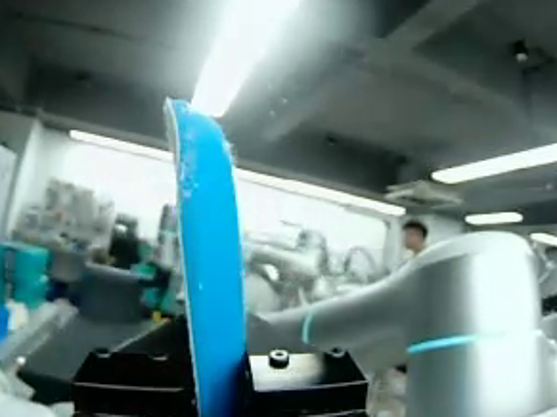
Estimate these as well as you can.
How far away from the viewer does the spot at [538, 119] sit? 300.1 centimeters.
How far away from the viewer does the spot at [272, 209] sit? 472.4 centimeters.
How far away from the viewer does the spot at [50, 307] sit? 192.3 centimeters.
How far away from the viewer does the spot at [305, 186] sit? 481.9 centimeters.
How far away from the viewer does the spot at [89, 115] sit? 418.9 centimeters.
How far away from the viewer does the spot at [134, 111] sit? 433.5 centimeters.
